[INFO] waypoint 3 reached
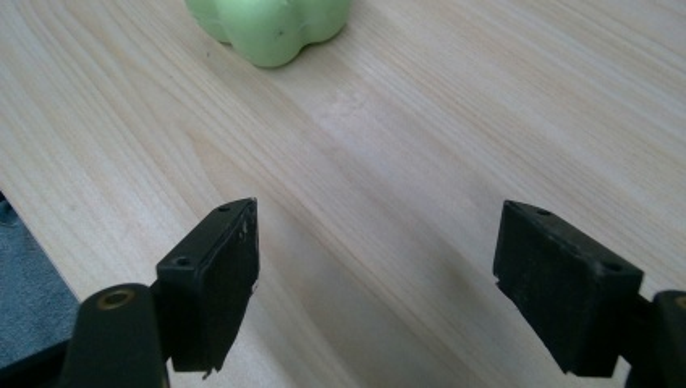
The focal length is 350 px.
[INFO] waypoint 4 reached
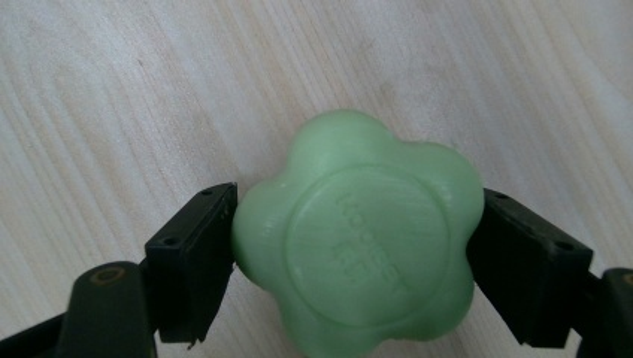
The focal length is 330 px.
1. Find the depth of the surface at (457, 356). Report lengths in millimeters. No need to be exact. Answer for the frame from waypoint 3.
114 millimeters or so.
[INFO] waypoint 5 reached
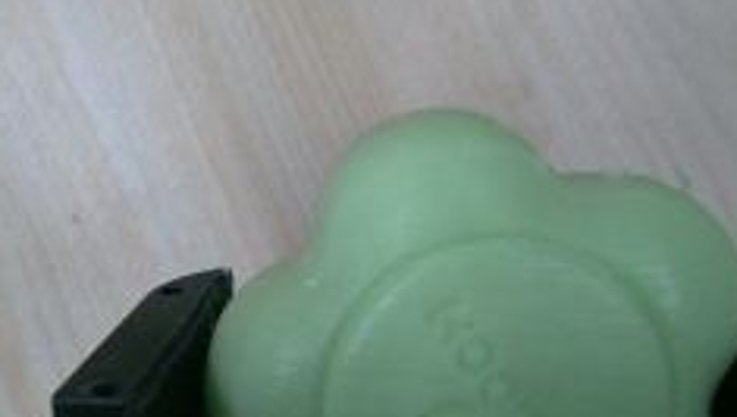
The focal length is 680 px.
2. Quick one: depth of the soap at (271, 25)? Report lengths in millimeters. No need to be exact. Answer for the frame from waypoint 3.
I'd say 122 millimeters.
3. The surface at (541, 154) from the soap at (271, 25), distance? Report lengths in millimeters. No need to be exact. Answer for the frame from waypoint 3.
I get 110 millimeters.
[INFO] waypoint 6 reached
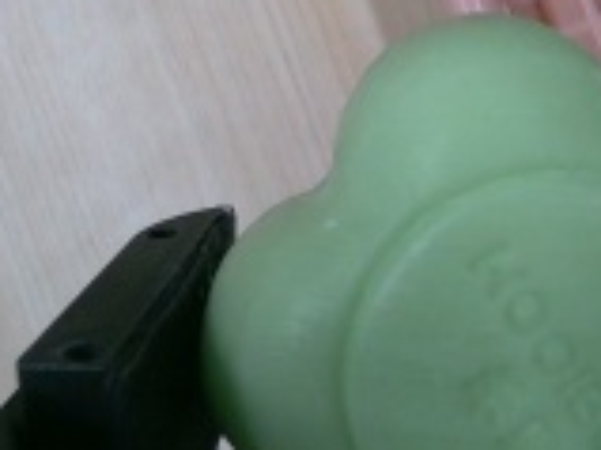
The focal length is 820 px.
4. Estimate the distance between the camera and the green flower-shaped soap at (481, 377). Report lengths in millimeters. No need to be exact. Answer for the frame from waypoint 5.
The camera is 67 millimeters from the green flower-shaped soap at (481, 377).
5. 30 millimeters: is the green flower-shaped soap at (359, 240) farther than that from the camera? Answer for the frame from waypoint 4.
yes
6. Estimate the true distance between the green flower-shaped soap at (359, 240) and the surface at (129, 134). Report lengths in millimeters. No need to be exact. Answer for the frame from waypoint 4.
It comes to 84 millimeters.
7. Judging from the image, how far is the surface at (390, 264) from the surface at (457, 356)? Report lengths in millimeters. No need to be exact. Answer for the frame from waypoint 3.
Estimated: 36 millimeters.
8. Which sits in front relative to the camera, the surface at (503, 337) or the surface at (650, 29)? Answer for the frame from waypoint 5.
The surface at (503, 337) sits closer.
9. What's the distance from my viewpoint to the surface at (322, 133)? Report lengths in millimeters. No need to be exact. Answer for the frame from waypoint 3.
I'd say 139 millimeters.
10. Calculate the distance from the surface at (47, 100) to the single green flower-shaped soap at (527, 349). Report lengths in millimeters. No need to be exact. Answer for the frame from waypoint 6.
Approximately 140 millimeters.
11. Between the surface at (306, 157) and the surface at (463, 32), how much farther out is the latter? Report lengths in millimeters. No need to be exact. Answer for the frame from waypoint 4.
The gap is 36 millimeters.
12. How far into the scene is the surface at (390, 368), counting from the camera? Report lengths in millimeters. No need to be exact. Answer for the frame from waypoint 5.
Approximately 68 millimeters.
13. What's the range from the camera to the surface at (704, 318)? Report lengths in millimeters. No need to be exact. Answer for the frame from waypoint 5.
About 72 millimeters.
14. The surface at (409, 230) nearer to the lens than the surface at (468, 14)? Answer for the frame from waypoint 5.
yes
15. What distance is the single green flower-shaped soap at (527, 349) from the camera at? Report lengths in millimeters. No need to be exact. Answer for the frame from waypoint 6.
About 68 millimeters from the camera.
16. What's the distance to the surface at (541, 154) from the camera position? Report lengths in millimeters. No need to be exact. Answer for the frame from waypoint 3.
I'd say 134 millimeters.
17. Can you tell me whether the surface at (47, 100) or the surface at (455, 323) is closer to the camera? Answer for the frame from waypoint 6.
The surface at (455, 323) is nearer.
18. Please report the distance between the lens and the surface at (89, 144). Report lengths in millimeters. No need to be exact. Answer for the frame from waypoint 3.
143 millimeters, roughly.
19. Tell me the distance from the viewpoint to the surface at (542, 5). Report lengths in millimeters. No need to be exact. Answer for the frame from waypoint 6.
Close to 149 millimeters.
